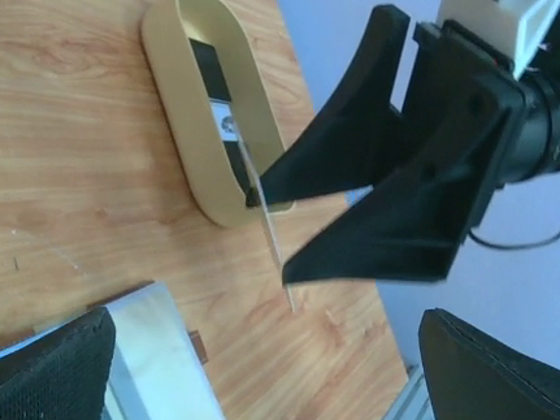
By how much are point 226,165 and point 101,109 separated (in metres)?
0.09

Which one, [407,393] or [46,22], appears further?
[407,393]

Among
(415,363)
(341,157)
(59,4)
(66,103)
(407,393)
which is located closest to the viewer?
(341,157)

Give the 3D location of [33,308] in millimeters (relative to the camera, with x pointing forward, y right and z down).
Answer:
(276, -124, 50)

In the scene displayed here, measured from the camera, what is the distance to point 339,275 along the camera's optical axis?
0.878 ft

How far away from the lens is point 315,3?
755mm

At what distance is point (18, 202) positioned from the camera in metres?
0.29

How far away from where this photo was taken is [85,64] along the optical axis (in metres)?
0.37

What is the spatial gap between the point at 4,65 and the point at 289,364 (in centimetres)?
30.2

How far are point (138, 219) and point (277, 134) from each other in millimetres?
171

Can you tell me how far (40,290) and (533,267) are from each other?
579 millimetres

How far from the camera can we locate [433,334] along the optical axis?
0.14 metres

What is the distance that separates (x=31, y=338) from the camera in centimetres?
25.4

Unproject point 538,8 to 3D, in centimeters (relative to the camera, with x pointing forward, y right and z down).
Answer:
(23.6, 10.6, -8.2)

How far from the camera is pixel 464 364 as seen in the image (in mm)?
115

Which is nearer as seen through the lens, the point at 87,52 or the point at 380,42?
the point at 380,42

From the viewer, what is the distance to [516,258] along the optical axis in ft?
2.23

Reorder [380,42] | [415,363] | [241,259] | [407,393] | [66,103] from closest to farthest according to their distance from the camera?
1. [380,42]
2. [66,103]
3. [241,259]
4. [407,393]
5. [415,363]

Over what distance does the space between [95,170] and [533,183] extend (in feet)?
1.70

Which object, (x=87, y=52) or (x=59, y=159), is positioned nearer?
(x=59, y=159)

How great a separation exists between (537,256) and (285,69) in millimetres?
373

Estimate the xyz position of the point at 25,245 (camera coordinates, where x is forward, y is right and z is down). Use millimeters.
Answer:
(285, -131, 18)

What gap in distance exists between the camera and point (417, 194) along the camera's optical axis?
24.4 centimetres
